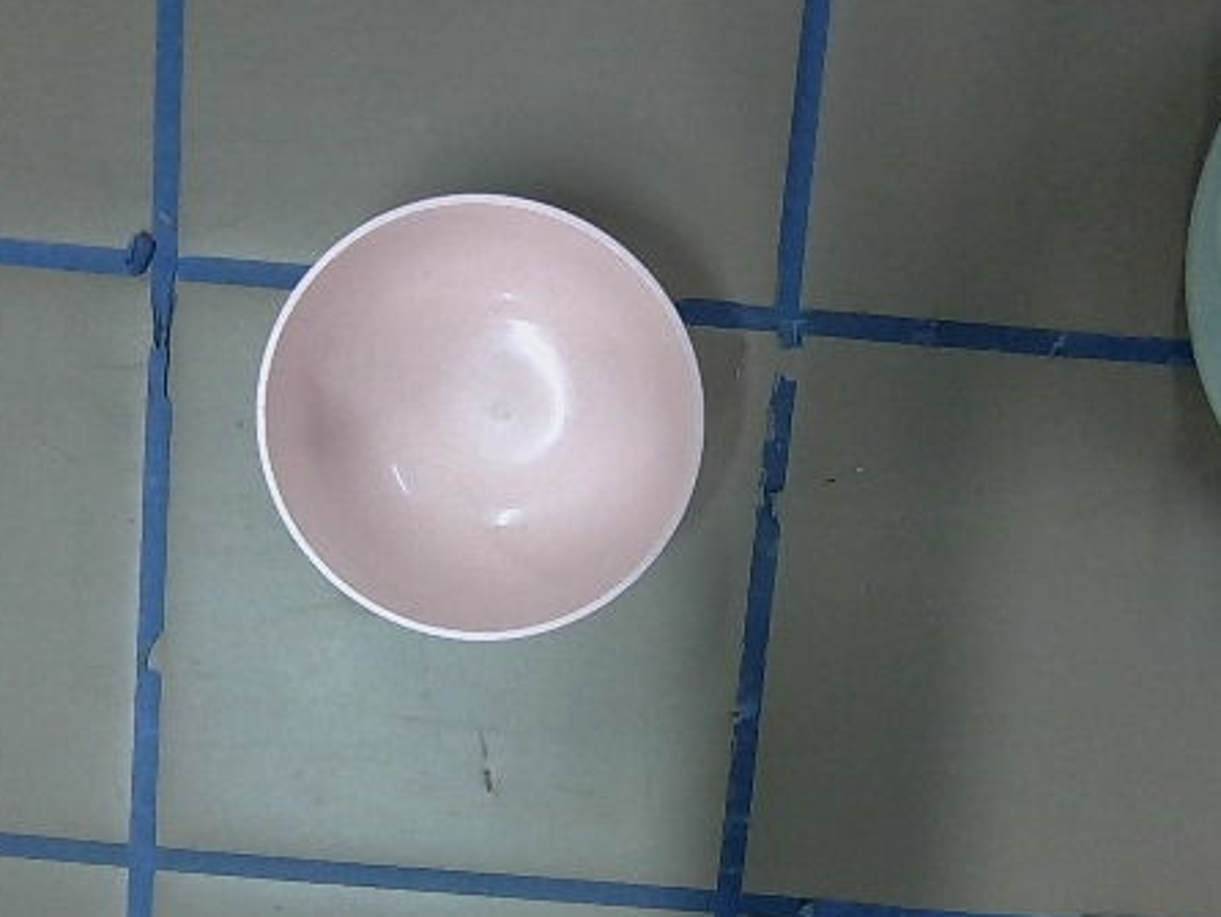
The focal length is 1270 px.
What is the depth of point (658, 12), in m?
0.47
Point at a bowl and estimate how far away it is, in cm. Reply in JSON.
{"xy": [480, 387], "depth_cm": 48.1}
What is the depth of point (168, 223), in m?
0.48
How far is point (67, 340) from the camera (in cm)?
48.5
